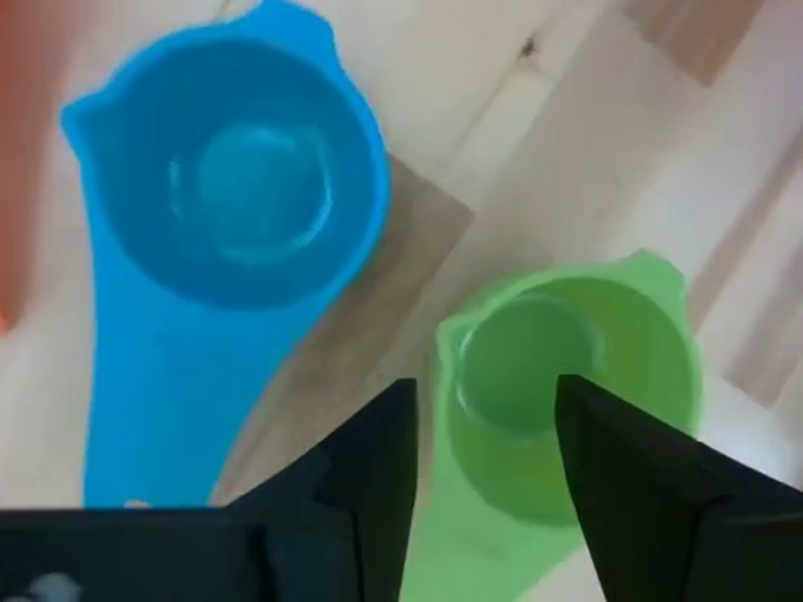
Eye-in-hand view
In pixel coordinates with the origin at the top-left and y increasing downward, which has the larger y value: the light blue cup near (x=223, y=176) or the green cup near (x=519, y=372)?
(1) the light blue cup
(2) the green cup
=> 2
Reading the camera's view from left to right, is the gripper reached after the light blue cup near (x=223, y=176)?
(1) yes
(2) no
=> 1
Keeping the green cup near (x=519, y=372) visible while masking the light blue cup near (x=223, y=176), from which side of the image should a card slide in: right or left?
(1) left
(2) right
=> 1
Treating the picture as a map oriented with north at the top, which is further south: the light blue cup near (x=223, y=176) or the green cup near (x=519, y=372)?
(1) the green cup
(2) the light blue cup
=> 1
